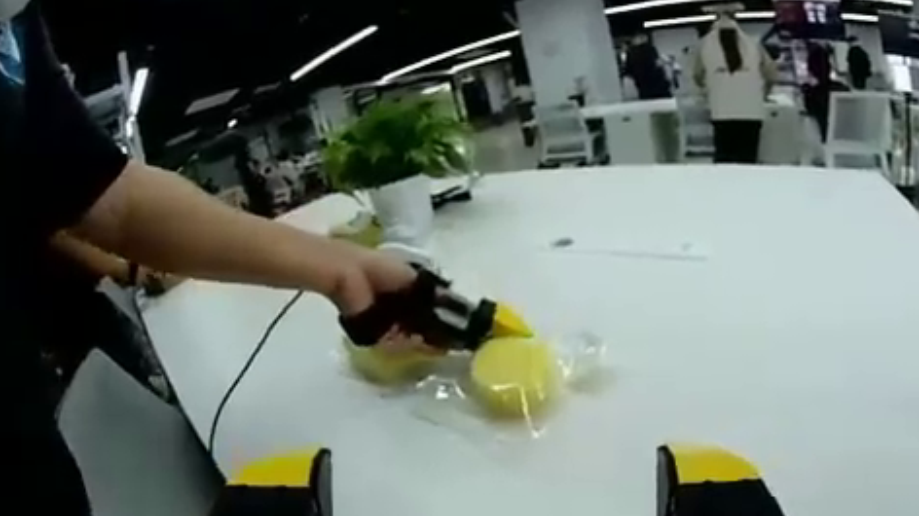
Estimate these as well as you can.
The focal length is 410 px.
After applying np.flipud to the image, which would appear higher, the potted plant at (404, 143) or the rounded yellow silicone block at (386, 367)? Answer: The rounded yellow silicone block
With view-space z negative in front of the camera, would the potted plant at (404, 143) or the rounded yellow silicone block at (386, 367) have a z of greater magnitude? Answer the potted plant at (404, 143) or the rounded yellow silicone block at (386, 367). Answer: The potted plant
